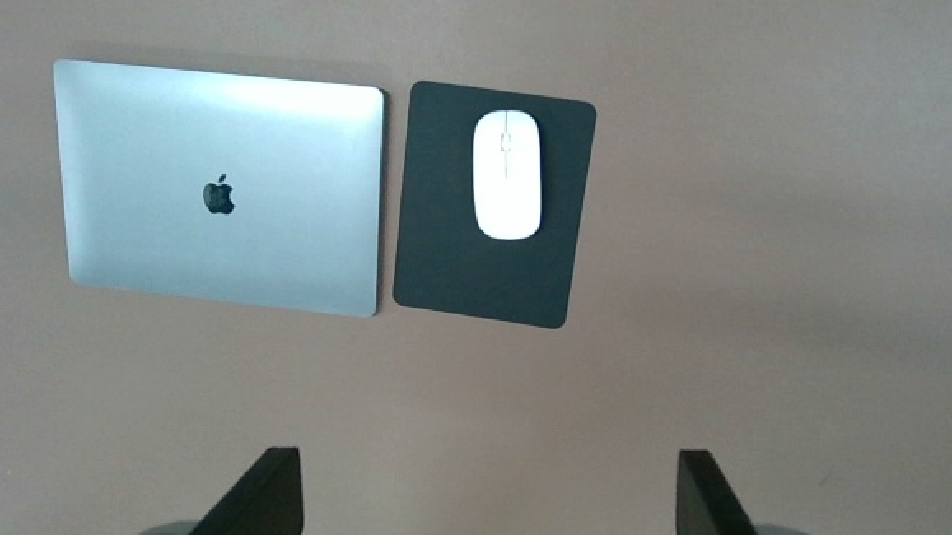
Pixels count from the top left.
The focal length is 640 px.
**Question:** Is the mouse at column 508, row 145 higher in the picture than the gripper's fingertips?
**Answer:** yes

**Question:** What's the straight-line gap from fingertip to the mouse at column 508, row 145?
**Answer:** 16.0 inches

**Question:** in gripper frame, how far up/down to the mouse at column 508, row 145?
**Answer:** 4.4 inches up

